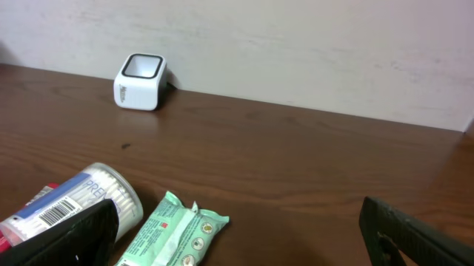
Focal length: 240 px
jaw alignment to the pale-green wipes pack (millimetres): 55 left and 116 down
